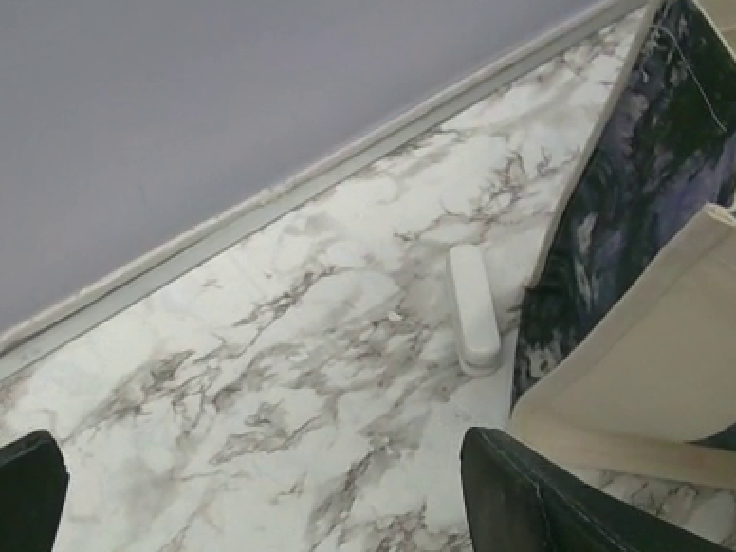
<question>The surface at (6, 137): less than 90 centimetres from camera?</question>
<answer>yes</answer>
<question>The surface at (592, 533): less than 4 centimetres from camera?</question>
<answer>no</answer>
<question>The surface at (378, 351): less than 30 centimetres from camera?</question>
<answer>no</answer>
